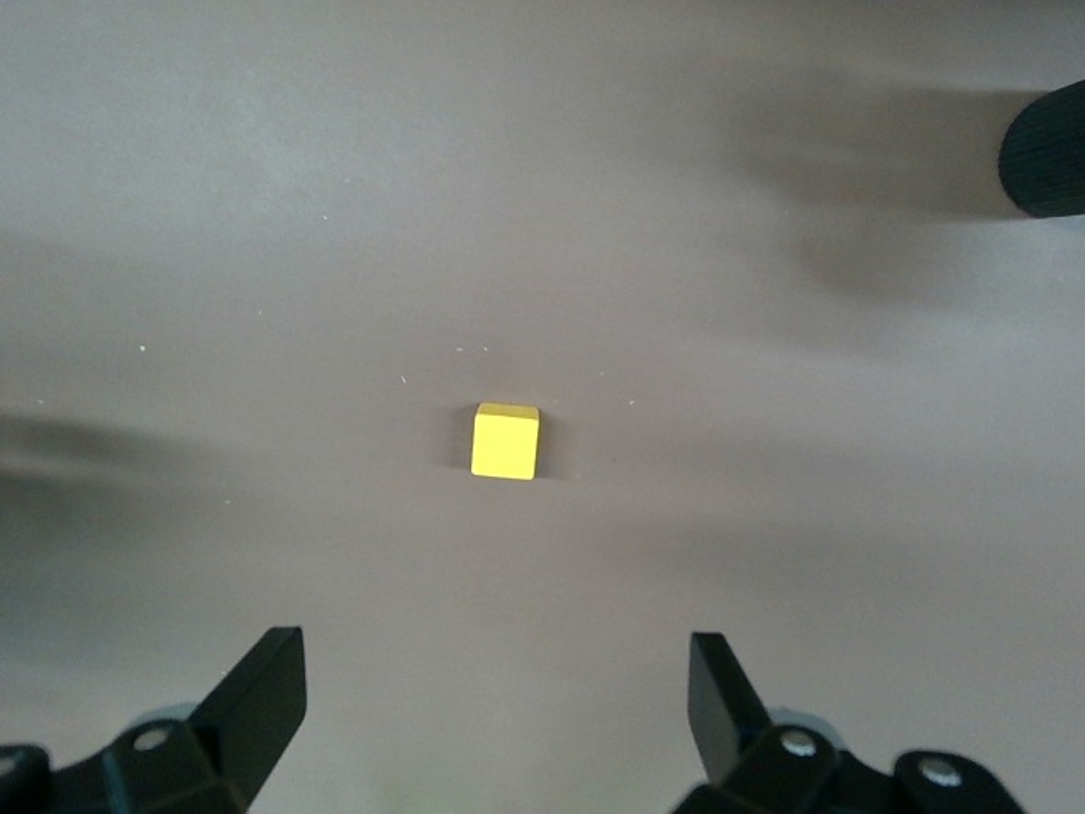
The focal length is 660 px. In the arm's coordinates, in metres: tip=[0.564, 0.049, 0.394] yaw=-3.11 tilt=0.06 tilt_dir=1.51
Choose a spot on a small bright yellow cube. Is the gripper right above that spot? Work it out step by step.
Small bright yellow cube: at (506, 428)
Where the gripper would land: (531, 396)
Offset right in the image ≈ -0.021 m
Offset up in the image ≈ -0.017 m
Image right, in the arm's axes = (cos(yaw), sin(yaw)) = (cos(-3.11), sin(-3.11)) = (-1.000, -0.032)
Image up, in the arm's axes = (-sin(yaw), cos(yaw)) = (0.032, -1.000)
Move = offset right × image right + offset up × image up = -0.021 × (-1.000, -0.032) + (-0.017) × (0.032, -1.000) = (0.020, 0.018) m
New position = tip + move = (0.564, 0.049) + (0.020, 0.018) = (0.584, 0.067) m
Distance to move = √(0.020² + 0.018²) = 0.027 m
Lined up (within 0.02 m)? 0.027 ≥ 0.02, so no
